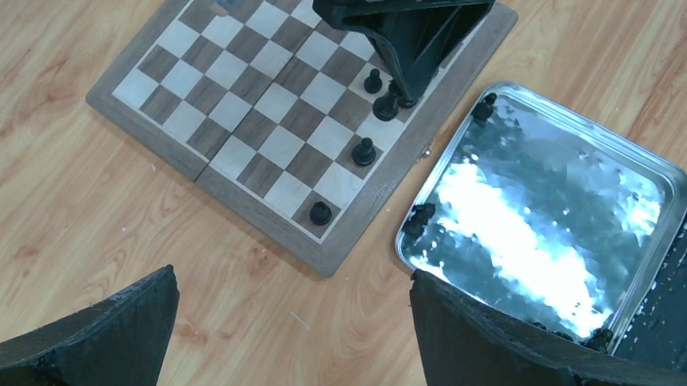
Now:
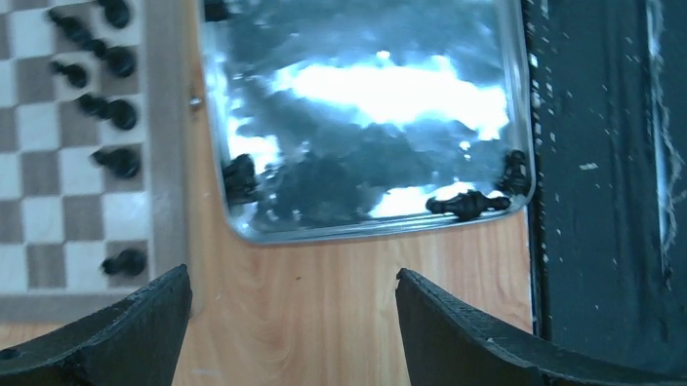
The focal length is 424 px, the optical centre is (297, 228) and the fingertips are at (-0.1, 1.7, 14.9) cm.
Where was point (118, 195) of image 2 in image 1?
[343, 169]
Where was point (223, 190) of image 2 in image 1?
[408, 217]
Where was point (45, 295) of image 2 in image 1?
[245, 192]
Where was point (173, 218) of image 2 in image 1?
[368, 209]
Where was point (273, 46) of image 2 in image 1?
[500, 158]
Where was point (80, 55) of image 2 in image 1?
[384, 74]
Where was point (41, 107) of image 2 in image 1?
[335, 83]
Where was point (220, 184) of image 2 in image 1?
[409, 211]
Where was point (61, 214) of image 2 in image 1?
[296, 153]
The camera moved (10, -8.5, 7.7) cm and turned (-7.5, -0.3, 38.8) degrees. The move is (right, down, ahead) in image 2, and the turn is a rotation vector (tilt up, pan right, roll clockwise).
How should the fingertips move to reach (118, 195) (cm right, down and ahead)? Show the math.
Match in image 1: (343, 169)
Lens distortion: small
Without the rotation = (343, 169) rotated by (7.5, 0.3, -38.8) degrees = (279, 98)
Disparity in x = 279 - 118 = 161 px
Pixels from centre = 279 - 297 = -18 px
Depth = (focal length * move right - pixels from centre * move ahead) / disparity = (424 * 10 - (-18) * 7.7) / 161 = (4240 - (-138.6)) / 161 = 4378.6 / 161 = 27.2 cm
Right of the camera = (x - centre x) * depth / focal length = (118 - 297) * 27.2 / 424 = -11.5 cm
Down from the camera = (y - centre y) * depth / focal length = (195 - 228) * 27.2 / 424 = -2.1 cm
From the fingertips = (right, down, depth) - fingertips = (-11.5, -2.1, 27.2) - (-0.1, 1.7, 14.9) = (-11.4, -3.8, 12.3) cm
Would the fingertips close on that exact spot? no
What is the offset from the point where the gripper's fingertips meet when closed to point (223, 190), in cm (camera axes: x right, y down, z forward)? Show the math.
Match in image 1: (408, 217)
Lens distortion: small
Without the rotation = (408, 217) rotated by (7.5, 0.3, -38.8) degrees = (362, 95)
Disparity in x = 362 - 223 = 139 px
Pixels from centre = 362 - 297 = 65 px
Depth = (focal length * move right - pixels from centre * move ahead) / disparity = (424 * 10 - 65 * 7.7) / 139 = (4240 - 500.5) / 139 = 3739.5 / 139 = 26.9 cm
Right of the camera = (x - centre x) * depth / focal length = (223 - 297) * 26.9 / 424 = -4.7 cm
Down from the camera = (y - centre y) * depth / focal length = (190 - 228) * 26.9 / 424 = -2.4 cm
From the fingertips = (right, down, depth) - fingertips = (-4.7, -2.4, 26.9) - (-0.1, 1.7, 14.9) = (-4.6, -4.1, 12.0) cm
Would the fingertips close on that exact spot? no
